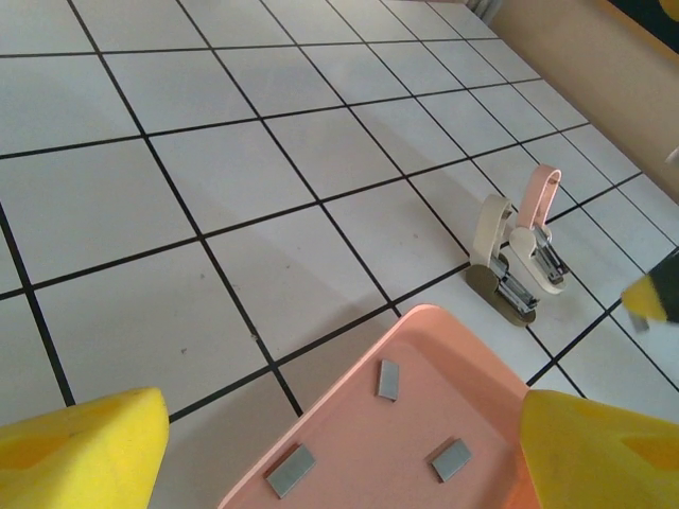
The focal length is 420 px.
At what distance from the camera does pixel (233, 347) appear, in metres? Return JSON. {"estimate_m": 0.249}
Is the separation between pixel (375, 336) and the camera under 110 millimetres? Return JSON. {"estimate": false}
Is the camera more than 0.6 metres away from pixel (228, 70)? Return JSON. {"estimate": false}
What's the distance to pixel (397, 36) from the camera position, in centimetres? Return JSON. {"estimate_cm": 55.0}
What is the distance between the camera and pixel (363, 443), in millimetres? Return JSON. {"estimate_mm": 241}
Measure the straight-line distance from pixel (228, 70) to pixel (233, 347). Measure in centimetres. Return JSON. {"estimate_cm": 27.3}
